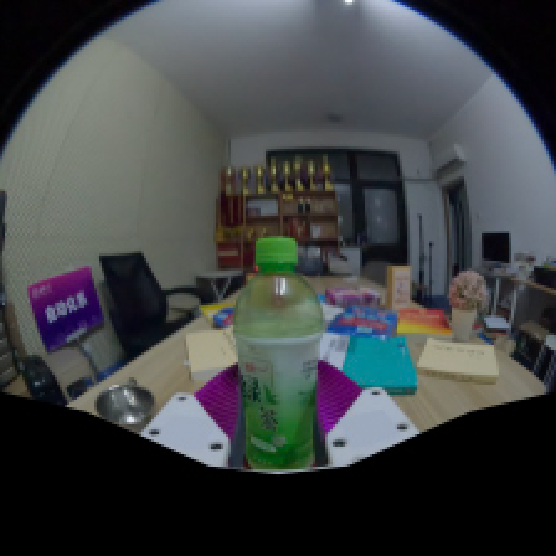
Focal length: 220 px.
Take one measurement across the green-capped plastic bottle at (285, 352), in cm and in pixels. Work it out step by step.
True span ≈ 4.2 cm
Edge pixels: (236, 351), (318, 353)
Span in the image = √((318 - 236)² + (353 - 351)²) = 82 px
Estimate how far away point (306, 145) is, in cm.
307.1
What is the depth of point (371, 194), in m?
3.034
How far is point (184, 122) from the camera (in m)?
1.899
